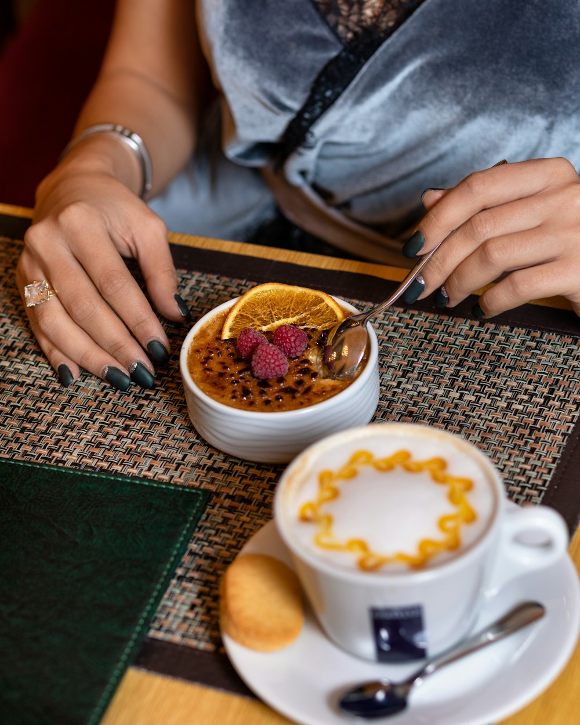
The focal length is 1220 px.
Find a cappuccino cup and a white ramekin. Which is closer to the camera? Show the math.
Cappuccino cup: pixel (405, 538), depth ≈ 49.3 cm
White ramekin: pixel (278, 424), depth ≈ 60.1 cm
Depths: 49.3 < 60.1
Closer: cappuccino cup
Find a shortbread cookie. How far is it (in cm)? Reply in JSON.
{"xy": [261, 602], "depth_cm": 53.2}
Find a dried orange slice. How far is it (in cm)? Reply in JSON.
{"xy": [281, 310], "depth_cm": 66.8}
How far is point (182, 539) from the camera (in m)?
0.587
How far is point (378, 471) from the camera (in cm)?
51.8
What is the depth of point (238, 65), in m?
0.810
